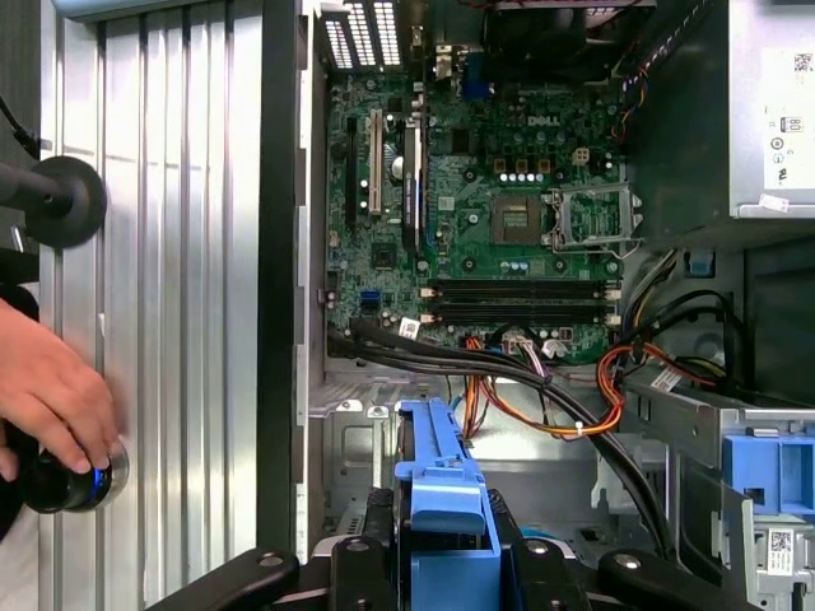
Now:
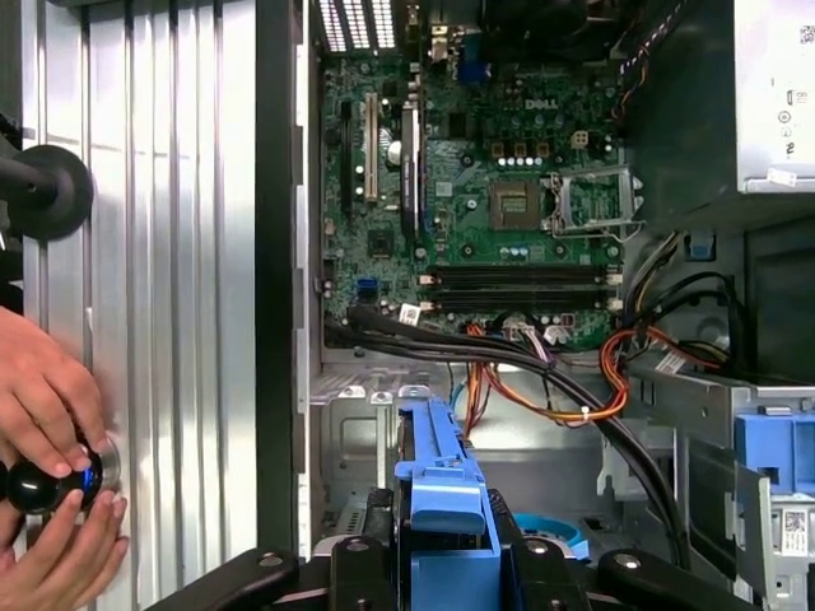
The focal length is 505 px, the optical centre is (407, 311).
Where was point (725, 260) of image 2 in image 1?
[724, 277]
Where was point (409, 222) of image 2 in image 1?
[410, 237]
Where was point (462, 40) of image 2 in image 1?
[466, 58]
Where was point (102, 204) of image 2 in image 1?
[115, 213]
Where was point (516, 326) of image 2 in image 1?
[515, 339]
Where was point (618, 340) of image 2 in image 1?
[615, 355]
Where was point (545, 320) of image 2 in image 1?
[544, 334]
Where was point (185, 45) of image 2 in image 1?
[197, 59]
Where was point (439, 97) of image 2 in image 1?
[444, 113]
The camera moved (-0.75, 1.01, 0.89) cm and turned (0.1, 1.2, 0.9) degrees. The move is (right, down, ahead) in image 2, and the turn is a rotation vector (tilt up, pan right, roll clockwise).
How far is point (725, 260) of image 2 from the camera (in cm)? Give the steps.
Same point in image 1: (724, 277)
Lens distortion: small
With the camera's turn undone = (724, 277) rotated by (-0.1, -1.2, -0.9) degrees = (709, 273)
Parallax in x = 709 − 725 = -16 px
Pixels from centre = 709 − 407 = 302 px
Depth = (focal length × move right − pixels from centre × move ahead) ÷ parallax = (505 × (-0.75) − 302 × 0.89) ÷ (-16) = (-378.75 − 268.78) ÷ (-16) = -647.53 ÷ (-16) = 40.5 cm
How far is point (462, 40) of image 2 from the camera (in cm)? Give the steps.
Same point in image 1: (466, 58)
Lens distortion: small
With the camera's turn undone = (466, 58) rotated by (-0.1, -1.2, -0.9) degrees = (451, 59)
Parallax in y = 59 − 40 = 19 px
Pixels from centre = 59 − 311 = -252 px
Depth = (focal length × move down − pixels from centre × move ahead) ÷ parallax = (505 × 1.01 − (-252) × 0.89) ÷ 19 = (510.05 − (-224.28)) ÷ 19 = 734.33 ÷ 19 = 38.6 cm
